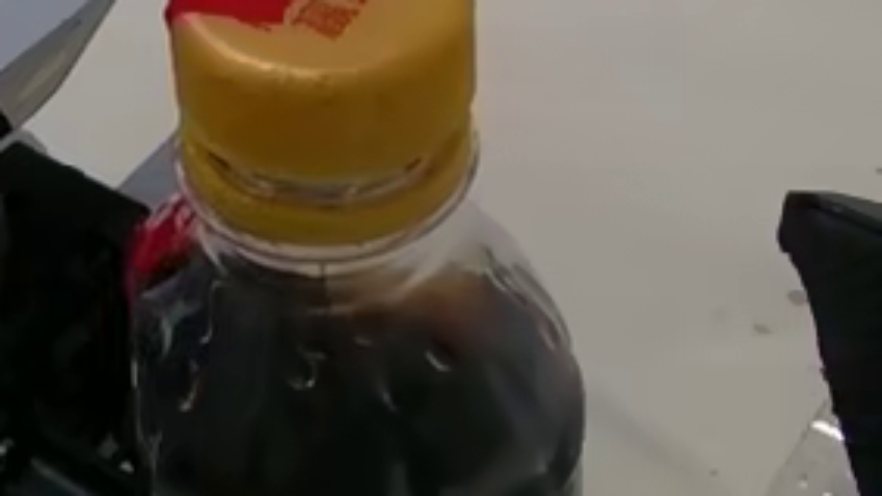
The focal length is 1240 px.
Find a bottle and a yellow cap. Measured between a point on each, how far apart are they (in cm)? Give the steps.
Bottle: pixel (356, 382), depth: about 13.3 cm
Yellow cap: pixel (322, 101), depth: about 10.9 cm
Offset across the image: about 3.0 cm
Depth offset = 13.3 - 10.9 = 2.4 cm
Total distance = sqrt(offset across the image^2 + depth offset^2) = sqrt(3.0^2 + 2.4^2) = 3.8 cm
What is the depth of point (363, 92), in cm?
10.8
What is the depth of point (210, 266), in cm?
13.7
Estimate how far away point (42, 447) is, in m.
0.177
